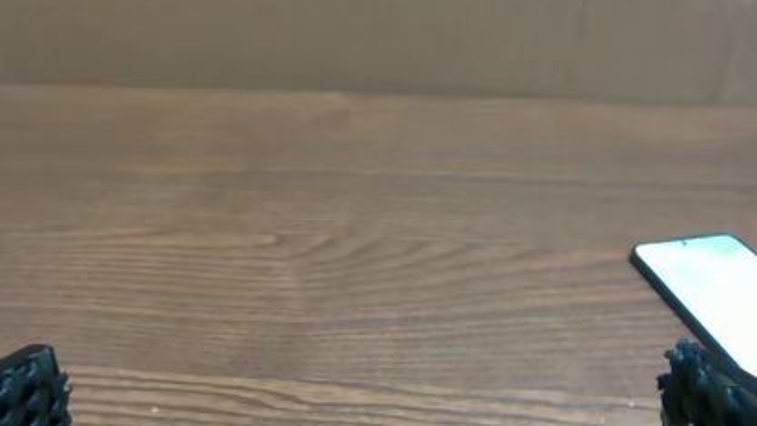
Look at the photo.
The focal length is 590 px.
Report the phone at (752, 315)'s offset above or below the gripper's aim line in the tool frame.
It's 143 millimetres down in the gripper's frame.
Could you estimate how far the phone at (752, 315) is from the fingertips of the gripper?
325 millimetres, roughly.
